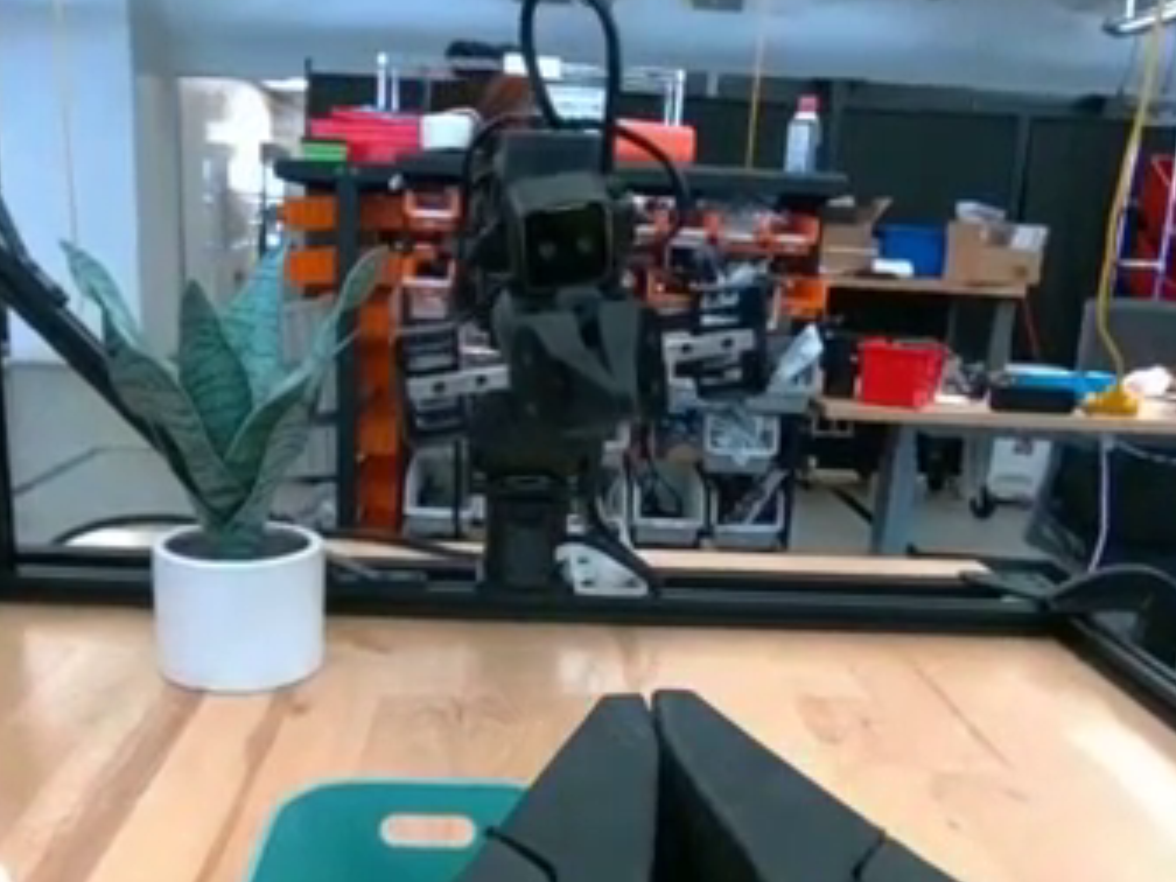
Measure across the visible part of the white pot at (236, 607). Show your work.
Real size: about 9.2 cm
Edges: (154, 613), (322, 606)
Apparent size = sqrt((322 - 154)^2 + (613 - 606)^2) = 168 px
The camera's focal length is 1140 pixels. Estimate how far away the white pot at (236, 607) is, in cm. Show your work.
Distance from the camera = focal length * real size / apparent size = 1140 * 9.2 / 168 = 62.4 cm
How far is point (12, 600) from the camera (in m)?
0.754
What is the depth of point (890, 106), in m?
4.013
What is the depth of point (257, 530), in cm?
64.2
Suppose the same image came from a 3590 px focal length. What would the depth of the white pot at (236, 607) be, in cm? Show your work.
Distance from the camera = focal length * real size / apparent size = 3590 * 9.2 / 168 = 196.6 cm
